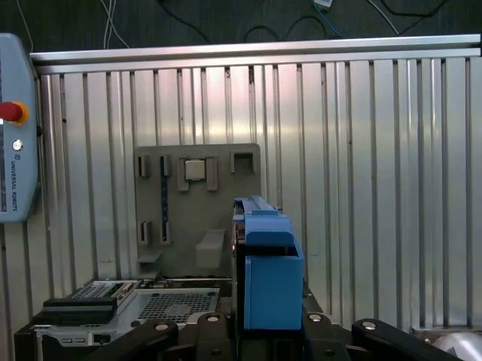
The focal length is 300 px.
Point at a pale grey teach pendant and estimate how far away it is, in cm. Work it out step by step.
Pixel: (11, 135)
Opposite edges: (19, 38), (19, 221)
Span in the image = 221 - 38 = 183 px
True span ~ 28.7 cm
Distance from the camera = focal length * true span / span in the image = 300 * 28.7 / 183 = 47.0 cm
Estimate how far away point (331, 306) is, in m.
0.511
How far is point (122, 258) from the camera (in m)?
0.510
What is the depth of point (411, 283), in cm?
50.8
